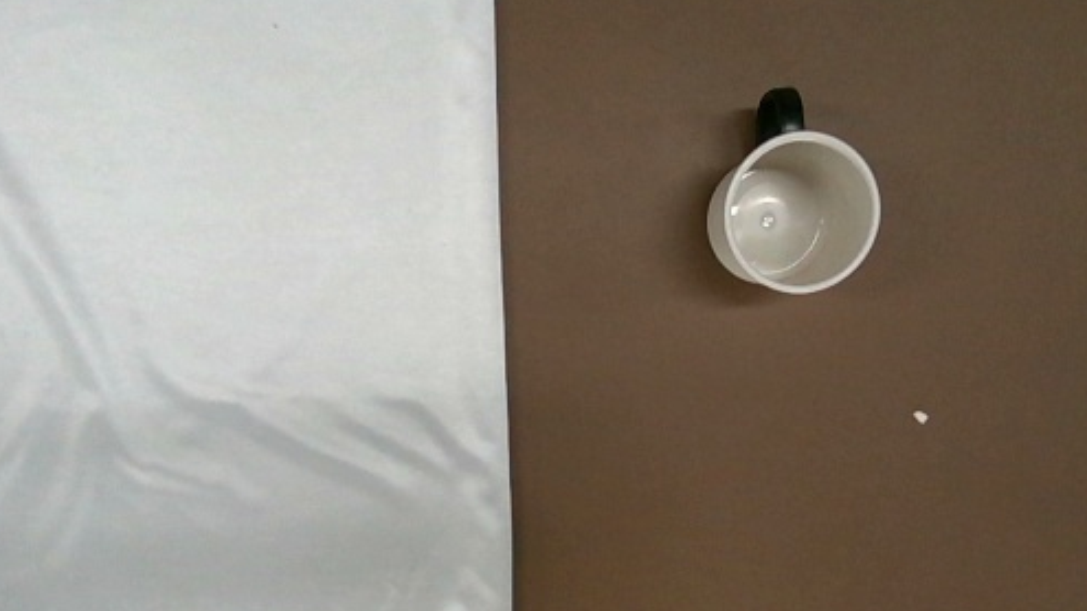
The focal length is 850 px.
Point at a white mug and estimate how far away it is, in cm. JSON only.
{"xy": [796, 212], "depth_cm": 59.4}
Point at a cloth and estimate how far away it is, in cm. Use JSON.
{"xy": [181, 458], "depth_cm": 63.0}
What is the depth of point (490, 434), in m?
0.625
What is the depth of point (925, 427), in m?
0.624
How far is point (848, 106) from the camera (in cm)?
58.2
